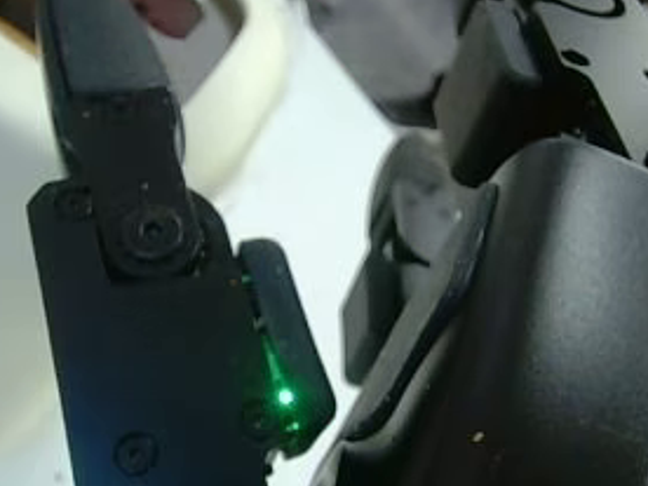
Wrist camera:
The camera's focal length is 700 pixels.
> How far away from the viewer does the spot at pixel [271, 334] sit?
80 millimetres
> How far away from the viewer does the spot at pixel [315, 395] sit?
79 millimetres
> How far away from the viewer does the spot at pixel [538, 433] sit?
63 millimetres
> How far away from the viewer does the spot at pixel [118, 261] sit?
79 millimetres
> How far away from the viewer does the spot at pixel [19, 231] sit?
154 millimetres
